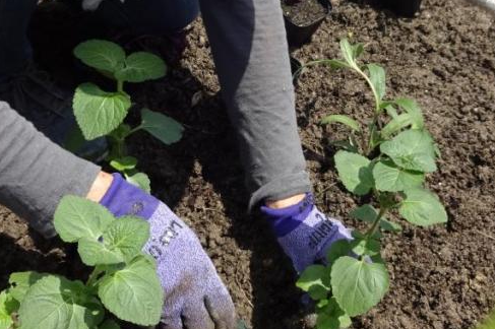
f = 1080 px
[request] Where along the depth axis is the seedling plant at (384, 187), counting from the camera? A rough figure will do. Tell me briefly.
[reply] 994 mm, roughly.
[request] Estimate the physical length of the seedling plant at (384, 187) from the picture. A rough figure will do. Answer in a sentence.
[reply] I'd guess 252 mm.
